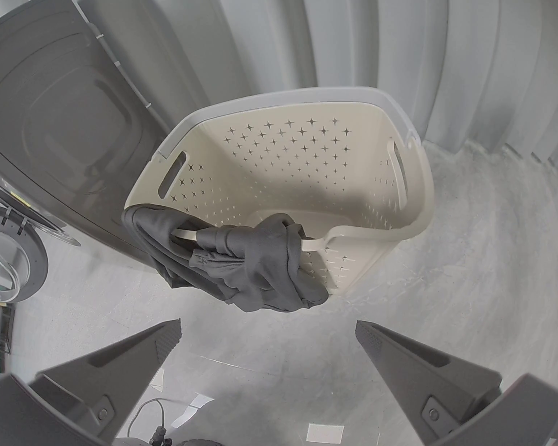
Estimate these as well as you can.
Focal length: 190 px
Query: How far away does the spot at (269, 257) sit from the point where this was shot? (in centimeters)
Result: I'd say 17.4 cm.
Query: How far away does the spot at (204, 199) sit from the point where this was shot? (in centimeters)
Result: I'd say 40.2 cm.
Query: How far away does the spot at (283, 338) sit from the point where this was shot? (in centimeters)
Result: I'd say 40.8 cm.
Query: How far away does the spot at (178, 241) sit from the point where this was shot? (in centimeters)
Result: I'd say 21.6 cm.
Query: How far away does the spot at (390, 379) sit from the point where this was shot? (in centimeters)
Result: I'd say 6.2 cm.
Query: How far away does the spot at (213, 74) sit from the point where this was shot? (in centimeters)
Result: I'd say 43.1 cm.
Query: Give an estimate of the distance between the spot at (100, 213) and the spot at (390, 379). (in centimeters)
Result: About 51.9 cm, straight-line.
